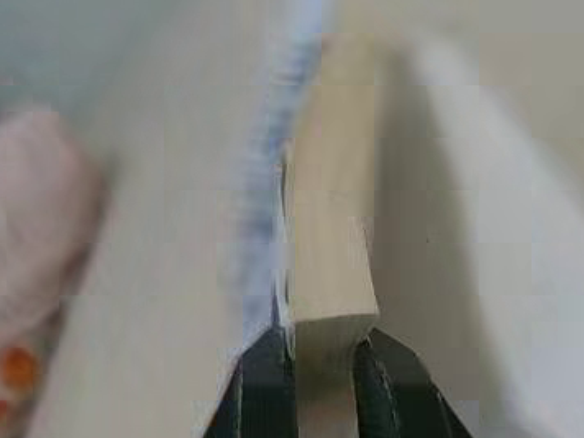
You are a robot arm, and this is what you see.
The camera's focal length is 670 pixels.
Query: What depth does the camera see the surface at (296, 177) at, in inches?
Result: 5.1 in
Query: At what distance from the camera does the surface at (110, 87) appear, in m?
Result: 0.940 m
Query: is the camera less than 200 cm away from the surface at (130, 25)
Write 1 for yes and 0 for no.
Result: 1
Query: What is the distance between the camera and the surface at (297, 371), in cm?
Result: 9.7 cm
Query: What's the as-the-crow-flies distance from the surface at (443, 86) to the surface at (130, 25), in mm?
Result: 735 mm
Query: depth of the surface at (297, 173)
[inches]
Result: 5.1 in
